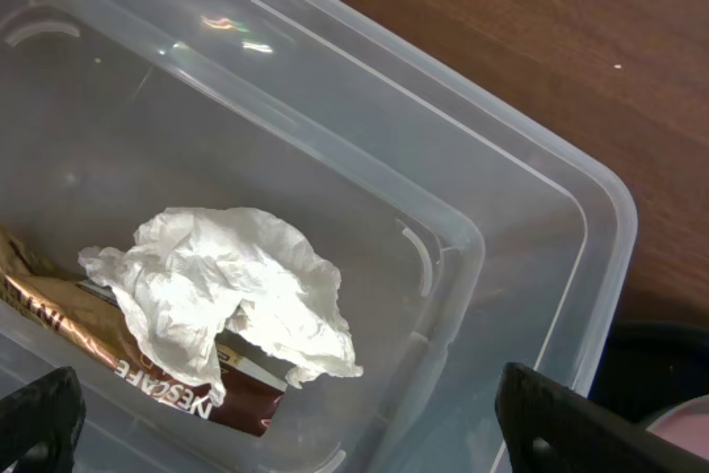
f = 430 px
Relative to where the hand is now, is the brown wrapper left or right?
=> Left.
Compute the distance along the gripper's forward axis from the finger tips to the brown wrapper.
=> Around 85 mm.
